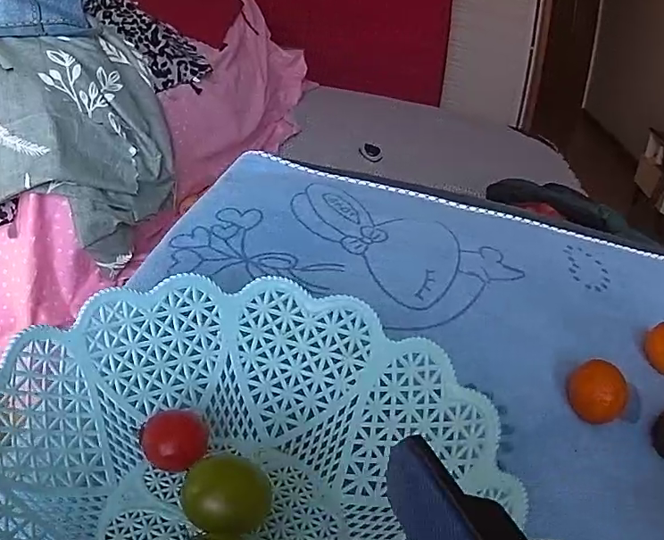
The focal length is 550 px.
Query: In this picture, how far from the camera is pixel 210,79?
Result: 121.1 centimeters
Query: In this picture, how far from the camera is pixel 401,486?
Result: 10.9 centimeters
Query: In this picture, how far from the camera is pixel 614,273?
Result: 46.9 centimeters
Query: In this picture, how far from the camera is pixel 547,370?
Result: 33.2 centimeters
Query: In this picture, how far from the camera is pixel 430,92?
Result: 296.4 centimeters
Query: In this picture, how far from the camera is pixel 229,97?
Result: 130.3 centimeters
